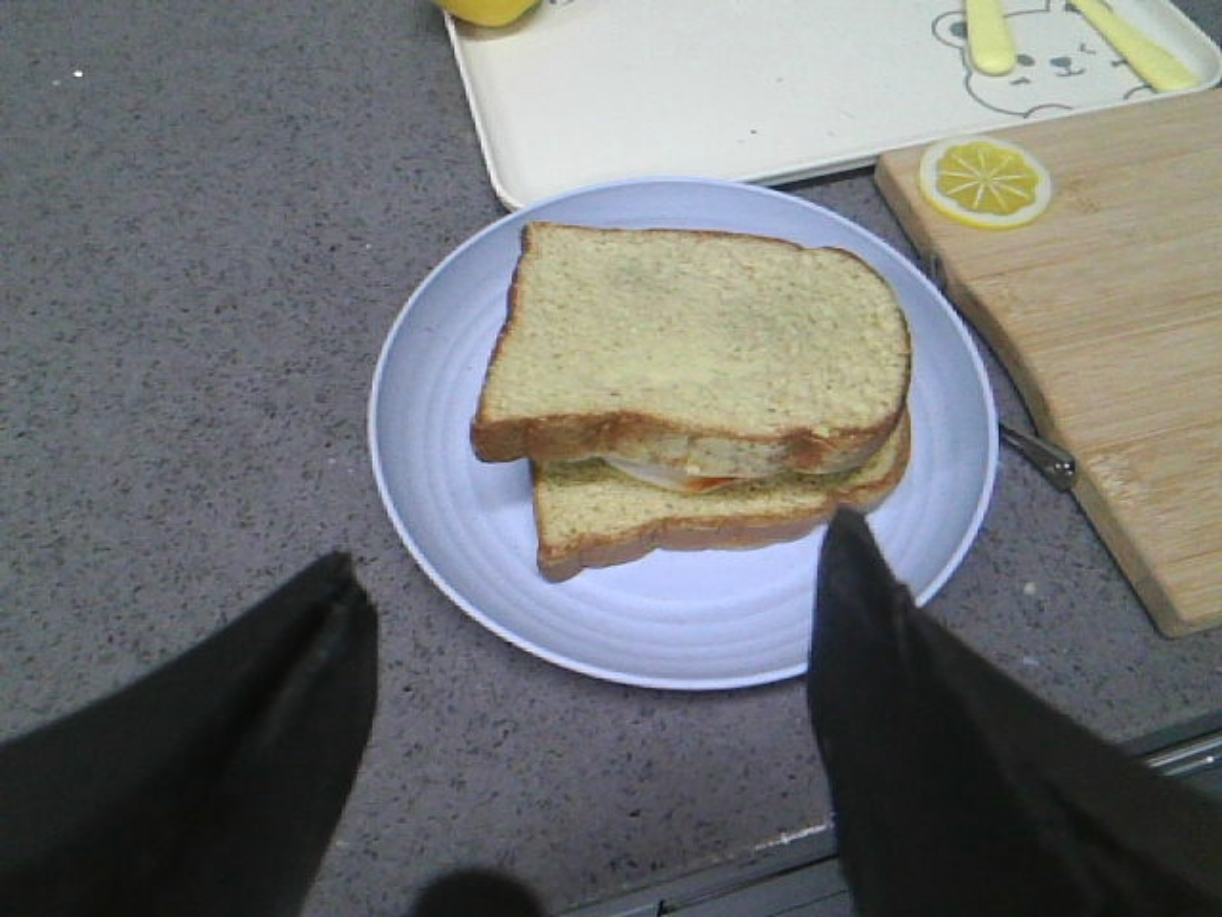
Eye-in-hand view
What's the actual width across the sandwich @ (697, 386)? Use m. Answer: The span of the sandwich @ (697, 386) from edge to edge is 0.137 meters.
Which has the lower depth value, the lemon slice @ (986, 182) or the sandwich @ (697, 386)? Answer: Comparing how far the lemon slice @ (986, 182) and the sandwich @ (697, 386) are from the camera, the nearer is the sandwich.
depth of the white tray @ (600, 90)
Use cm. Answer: Along the camera's viewing axis, the white tray @ (600, 90) is 48.8 centimeters out.
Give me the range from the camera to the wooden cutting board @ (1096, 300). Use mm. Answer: Looking through the camera, the wooden cutting board @ (1096, 300) is about 379 millimeters away.
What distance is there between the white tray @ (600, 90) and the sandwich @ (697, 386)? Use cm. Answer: The white tray @ (600, 90) and the sandwich @ (697, 386) sit about 24.8 centimeters from each other.
